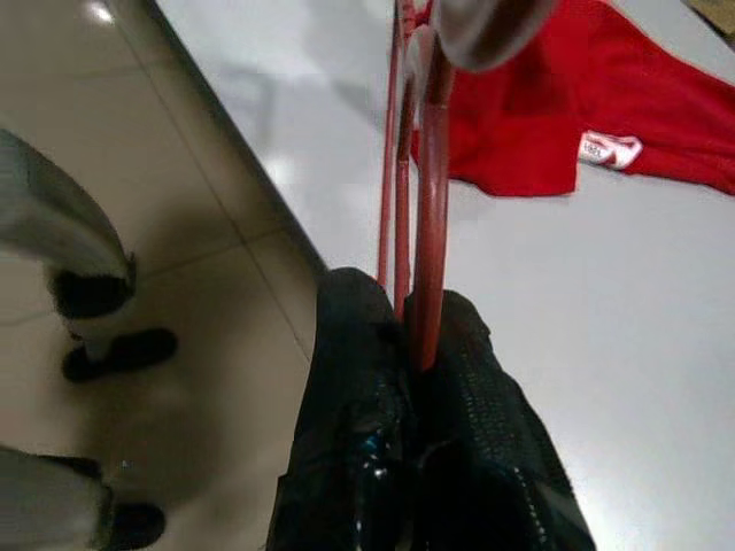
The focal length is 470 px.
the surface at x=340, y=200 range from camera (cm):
26.4
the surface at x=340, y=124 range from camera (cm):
29.2
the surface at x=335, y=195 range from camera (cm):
26.4
